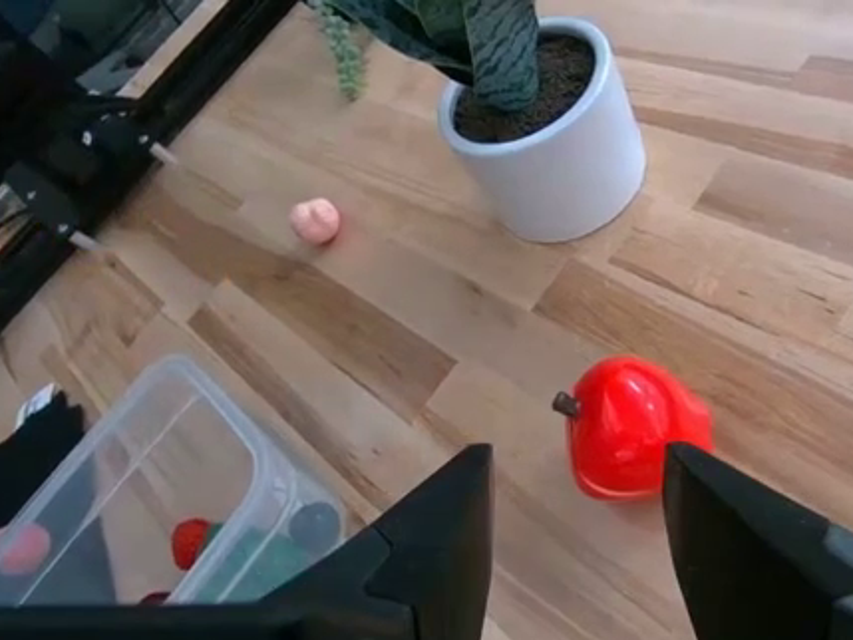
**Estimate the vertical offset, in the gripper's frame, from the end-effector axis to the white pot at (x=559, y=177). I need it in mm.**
28 millimetres up

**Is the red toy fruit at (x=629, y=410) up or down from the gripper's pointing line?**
down

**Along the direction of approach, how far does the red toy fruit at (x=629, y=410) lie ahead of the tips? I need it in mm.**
129 millimetres

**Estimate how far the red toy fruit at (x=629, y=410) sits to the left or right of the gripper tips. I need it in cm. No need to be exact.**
3 centimetres right

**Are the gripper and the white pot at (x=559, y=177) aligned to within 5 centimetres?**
yep

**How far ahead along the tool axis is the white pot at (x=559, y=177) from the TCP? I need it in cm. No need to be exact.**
24 centimetres

